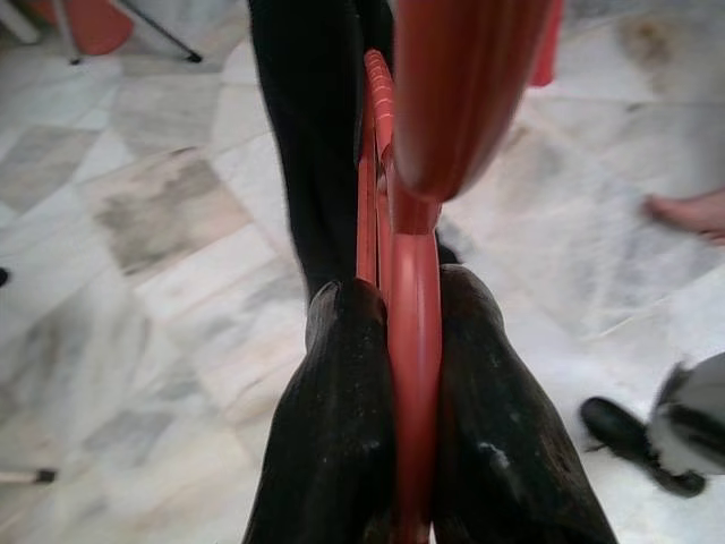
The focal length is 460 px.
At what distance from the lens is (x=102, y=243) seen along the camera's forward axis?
105.1 cm

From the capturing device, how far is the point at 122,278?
1.006m

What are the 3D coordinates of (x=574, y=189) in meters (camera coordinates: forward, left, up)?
(0.941, -0.428, 0.170)

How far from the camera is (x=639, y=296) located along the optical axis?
2.707 feet

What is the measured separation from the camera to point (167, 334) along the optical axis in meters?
0.939

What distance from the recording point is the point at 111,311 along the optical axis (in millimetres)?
981

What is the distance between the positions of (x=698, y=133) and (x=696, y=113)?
0.050 meters

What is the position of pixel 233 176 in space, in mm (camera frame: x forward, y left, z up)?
(1055, 309, 222)

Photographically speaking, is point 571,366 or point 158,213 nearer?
point 571,366

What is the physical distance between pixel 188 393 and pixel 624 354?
0.805m

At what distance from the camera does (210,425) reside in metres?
0.861

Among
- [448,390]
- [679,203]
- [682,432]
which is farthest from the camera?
[679,203]

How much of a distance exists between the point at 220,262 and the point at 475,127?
3.187 ft

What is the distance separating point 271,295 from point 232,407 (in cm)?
22.8

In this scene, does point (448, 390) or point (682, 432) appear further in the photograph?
point (682, 432)

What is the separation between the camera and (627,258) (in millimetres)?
859

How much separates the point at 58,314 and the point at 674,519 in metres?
1.210

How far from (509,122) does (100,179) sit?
4.186 ft

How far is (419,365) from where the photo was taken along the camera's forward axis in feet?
0.210

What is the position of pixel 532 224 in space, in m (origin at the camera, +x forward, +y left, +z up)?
(0.927, -0.336, 0.096)

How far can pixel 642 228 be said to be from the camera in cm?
87.9

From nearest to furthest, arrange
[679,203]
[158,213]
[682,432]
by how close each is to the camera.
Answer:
[682,432]
[679,203]
[158,213]

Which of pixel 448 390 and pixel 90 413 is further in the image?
pixel 90 413
